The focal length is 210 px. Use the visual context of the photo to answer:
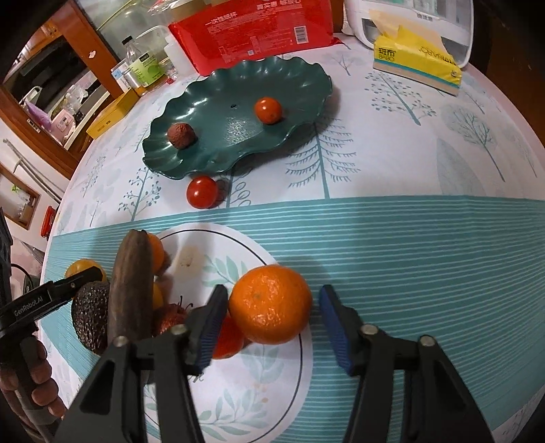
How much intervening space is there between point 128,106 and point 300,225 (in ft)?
1.948

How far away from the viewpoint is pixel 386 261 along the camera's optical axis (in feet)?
0.403

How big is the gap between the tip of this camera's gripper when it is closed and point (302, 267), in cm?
2.4

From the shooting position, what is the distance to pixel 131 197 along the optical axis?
217mm

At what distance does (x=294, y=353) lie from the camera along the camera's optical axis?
116 mm

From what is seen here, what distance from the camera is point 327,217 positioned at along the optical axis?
0.145 metres

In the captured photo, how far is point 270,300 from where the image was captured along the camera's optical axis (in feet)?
0.317

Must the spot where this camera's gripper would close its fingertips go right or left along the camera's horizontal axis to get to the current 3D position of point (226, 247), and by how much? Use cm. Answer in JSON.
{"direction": "left", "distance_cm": 3.7}

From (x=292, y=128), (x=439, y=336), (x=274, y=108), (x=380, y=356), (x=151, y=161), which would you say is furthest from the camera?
(x=151, y=161)

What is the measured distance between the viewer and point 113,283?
0.096 meters

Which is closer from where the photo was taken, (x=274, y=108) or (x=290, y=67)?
(x=274, y=108)

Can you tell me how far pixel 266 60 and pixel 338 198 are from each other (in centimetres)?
25.9

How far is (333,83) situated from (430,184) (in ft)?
0.584

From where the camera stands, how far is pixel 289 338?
3.91 inches

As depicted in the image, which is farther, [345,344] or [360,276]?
[360,276]

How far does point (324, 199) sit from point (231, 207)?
0.074 metres

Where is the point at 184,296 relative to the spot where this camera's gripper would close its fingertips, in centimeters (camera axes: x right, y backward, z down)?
(-7.2, -2.0, 1.3)

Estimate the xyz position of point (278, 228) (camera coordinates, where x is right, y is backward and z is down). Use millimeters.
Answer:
(4, -151, -5)

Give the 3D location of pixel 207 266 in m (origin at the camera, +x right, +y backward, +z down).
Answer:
(-0.051, -0.153, 0.025)

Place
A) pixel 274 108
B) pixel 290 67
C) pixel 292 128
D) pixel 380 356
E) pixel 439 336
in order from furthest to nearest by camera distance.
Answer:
1. pixel 290 67
2. pixel 274 108
3. pixel 292 128
4. pixel 439 336
5. pixel 380 356

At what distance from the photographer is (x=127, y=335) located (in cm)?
9.1

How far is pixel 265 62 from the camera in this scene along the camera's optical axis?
0.235 metres

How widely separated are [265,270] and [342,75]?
0.920 feet

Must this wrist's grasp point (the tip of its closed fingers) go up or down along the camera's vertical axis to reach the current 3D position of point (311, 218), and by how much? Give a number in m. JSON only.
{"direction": "up", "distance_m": 0.048}

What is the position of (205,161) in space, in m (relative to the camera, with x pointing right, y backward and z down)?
(-0.066, -0.185, -0.071)

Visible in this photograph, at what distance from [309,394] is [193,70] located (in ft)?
1.936

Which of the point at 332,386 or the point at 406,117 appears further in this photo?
the point at 406,117
